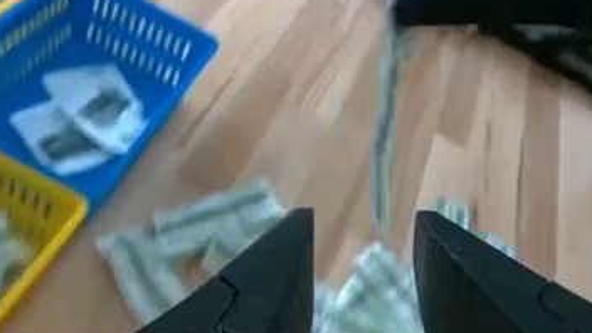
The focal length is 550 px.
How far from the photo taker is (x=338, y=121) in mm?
452

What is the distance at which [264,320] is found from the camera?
0.065 metres

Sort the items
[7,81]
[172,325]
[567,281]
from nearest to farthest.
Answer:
[172,325], [7,81], [567,281]

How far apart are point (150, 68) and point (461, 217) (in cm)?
26.8

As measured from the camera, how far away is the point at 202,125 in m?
0.404

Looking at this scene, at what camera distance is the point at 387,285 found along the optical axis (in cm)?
37.4

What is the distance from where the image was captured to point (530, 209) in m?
0.472

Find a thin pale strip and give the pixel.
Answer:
(385, 110)

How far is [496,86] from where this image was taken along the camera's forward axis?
562 millimetres

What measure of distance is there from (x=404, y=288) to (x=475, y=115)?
8.67 inches

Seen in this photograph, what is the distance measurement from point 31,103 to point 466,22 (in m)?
0.289

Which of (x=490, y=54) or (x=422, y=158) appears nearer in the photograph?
(x=422, y=158)

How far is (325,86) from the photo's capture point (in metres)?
0.471

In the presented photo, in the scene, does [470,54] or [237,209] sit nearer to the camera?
[237,209]

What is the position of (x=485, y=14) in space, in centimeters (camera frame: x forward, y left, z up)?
(18.4, -6.6, 5.3)

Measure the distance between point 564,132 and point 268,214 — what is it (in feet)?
1.166

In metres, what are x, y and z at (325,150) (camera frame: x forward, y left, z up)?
(0.430, -0.024, 0.013)

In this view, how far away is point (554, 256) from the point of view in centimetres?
44.7
